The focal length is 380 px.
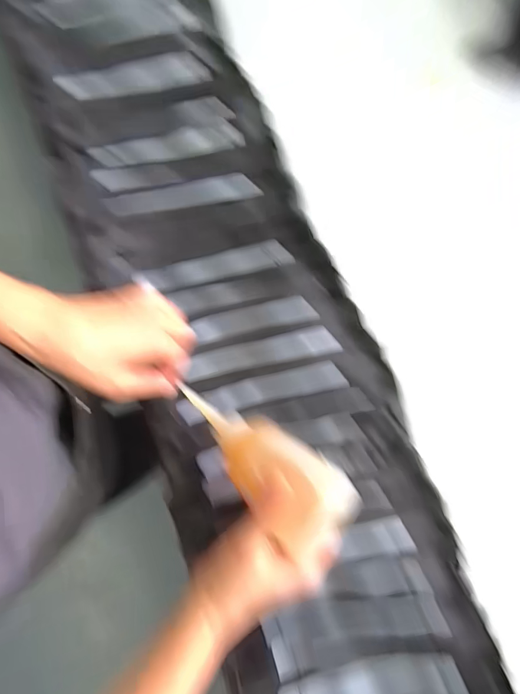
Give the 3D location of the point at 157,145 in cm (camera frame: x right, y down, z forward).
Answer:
(-11.5, -22.5, 42.8)

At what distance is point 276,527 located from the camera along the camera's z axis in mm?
267

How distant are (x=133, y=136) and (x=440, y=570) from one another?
1.805 ft

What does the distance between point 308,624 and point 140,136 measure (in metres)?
0.54

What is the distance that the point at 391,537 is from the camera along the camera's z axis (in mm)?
339

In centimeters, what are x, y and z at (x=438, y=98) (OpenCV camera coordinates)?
(24.9, -34.6, 53.5)

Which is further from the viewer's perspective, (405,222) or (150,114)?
(405,222)

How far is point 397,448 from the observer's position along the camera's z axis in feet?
1.18

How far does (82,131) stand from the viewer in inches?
17.04

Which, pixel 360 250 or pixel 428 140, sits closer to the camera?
pixel 428 140

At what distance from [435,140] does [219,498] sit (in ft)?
1.91

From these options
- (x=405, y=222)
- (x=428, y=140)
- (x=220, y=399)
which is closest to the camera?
(x=220, y=399)

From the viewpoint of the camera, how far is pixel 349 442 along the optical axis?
365 mm

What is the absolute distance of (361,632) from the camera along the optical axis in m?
0.34

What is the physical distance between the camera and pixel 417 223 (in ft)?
2.13

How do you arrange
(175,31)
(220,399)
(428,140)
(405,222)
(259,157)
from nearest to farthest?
(220,399), (259,157), (175,31), (428,140), (405,222)

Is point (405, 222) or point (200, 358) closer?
point (200, 358)

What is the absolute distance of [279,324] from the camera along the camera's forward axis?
0.39 metres

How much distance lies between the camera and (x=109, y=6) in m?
0.47

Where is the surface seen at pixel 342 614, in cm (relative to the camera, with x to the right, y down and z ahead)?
(7.7, 24.9, 34.7)

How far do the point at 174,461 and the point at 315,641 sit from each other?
210 millimetres

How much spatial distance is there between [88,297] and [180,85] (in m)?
0.32

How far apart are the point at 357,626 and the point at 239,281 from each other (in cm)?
34.8
